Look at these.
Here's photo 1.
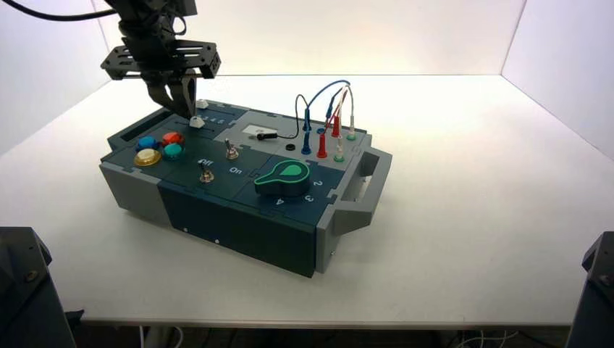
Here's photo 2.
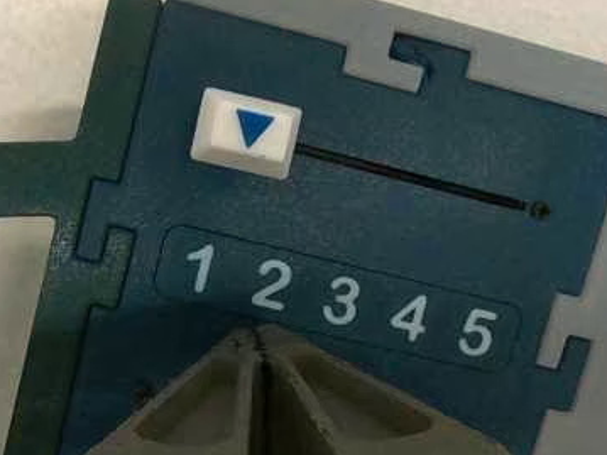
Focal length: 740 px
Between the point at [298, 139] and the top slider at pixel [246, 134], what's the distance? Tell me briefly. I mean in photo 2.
About 1.9 centimeters apart.

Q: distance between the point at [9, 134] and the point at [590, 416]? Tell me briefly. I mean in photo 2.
They're about 17.7 centimeters apart.

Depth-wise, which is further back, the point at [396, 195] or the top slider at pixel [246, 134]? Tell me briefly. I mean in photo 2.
The point at [396, 195] is deeper.

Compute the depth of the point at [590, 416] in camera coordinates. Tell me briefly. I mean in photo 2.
The depth is 16.8 centimeters.

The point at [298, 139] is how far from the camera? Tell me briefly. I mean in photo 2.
Estimated at 14.8 centimeters.

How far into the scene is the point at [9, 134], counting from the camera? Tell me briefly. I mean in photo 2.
I'd estimate 22.0 centimeters.

